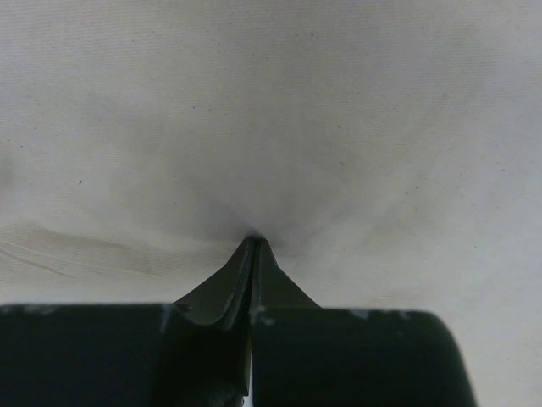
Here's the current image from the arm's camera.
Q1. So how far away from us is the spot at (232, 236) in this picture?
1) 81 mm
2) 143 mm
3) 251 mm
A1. 2

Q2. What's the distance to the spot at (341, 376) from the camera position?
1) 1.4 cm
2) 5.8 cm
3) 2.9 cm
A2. 3

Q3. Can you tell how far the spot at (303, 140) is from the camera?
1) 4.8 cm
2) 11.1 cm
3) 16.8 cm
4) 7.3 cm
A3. 2

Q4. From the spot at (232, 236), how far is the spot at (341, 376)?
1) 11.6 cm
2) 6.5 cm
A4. 1

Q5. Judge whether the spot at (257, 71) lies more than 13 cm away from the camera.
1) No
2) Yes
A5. 1

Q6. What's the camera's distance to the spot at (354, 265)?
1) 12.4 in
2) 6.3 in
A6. 2

